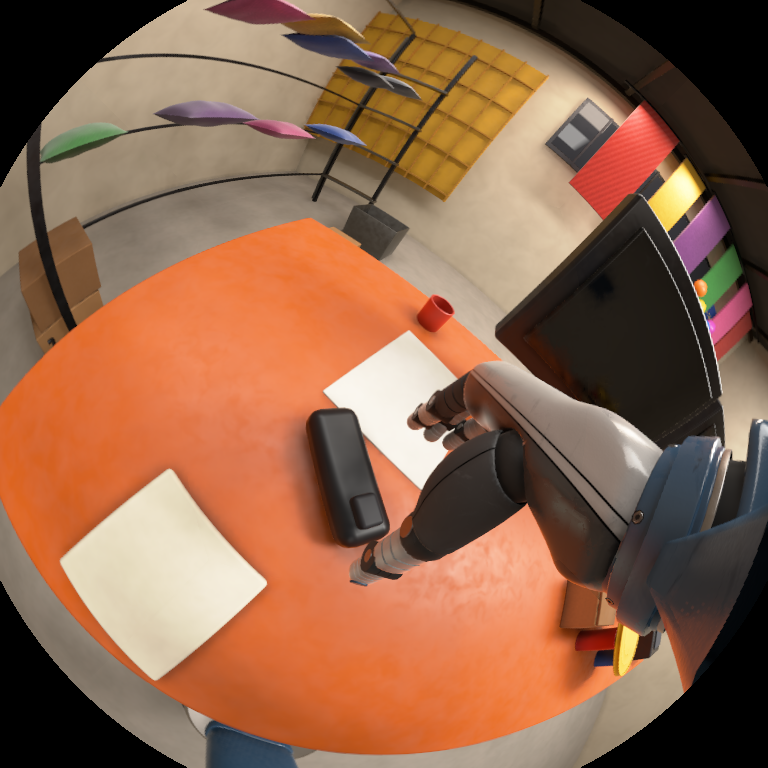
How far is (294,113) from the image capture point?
7.004ft

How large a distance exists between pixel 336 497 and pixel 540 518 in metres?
0.24

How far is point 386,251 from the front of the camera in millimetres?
2498

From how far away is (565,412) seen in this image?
7.7 cm

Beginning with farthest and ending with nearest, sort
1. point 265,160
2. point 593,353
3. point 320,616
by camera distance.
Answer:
1. point 265,160
2. point 593,353
3. point 320,616

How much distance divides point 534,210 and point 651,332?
3580mm

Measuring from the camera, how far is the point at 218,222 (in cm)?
172.4

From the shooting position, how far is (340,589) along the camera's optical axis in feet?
0.80

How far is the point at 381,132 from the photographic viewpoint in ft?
7.68

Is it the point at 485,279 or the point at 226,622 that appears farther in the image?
the point at 485,279

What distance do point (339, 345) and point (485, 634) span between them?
0.58 m

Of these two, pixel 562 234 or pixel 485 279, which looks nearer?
pixel 562 234

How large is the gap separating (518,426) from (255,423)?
1.027 ft

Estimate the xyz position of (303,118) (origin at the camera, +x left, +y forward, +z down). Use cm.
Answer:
(123.5, 234.3, -407.3)

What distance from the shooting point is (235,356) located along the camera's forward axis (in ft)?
1.12

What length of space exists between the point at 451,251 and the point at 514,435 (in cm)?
407.7

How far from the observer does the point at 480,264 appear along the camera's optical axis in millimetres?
3445

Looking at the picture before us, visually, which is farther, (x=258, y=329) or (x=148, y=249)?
(x=148, y=249)

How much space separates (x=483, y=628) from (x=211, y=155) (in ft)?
13.86

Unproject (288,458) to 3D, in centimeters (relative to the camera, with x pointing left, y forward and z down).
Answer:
(12.3, 30.9, 9.6)

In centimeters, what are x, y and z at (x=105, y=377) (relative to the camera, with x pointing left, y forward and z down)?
(38.7, 21.1, -0.9)

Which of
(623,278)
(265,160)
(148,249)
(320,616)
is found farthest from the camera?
(265,160)

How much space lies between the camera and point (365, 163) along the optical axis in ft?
9.78
